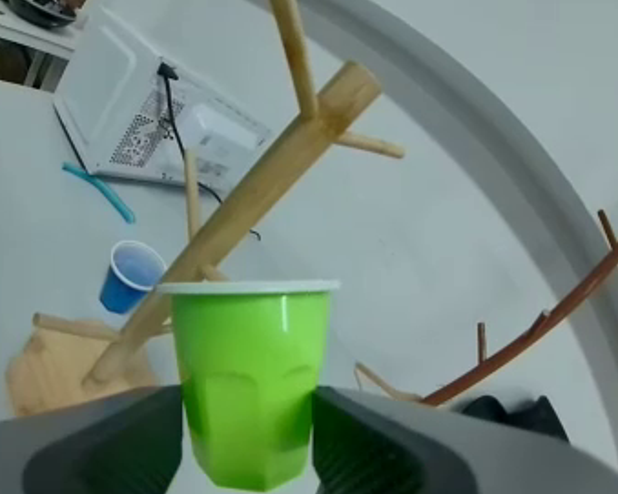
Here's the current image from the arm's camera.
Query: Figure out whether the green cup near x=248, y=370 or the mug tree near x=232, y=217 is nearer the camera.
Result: green cup
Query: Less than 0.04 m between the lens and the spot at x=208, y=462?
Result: No
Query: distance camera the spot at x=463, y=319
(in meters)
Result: 0.81
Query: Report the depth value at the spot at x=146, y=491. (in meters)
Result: 0.07
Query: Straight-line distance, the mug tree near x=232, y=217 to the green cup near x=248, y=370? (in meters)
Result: 0.07
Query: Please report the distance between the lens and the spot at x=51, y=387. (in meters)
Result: 0.17
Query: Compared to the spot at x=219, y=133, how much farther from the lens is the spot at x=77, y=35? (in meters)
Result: 0.29
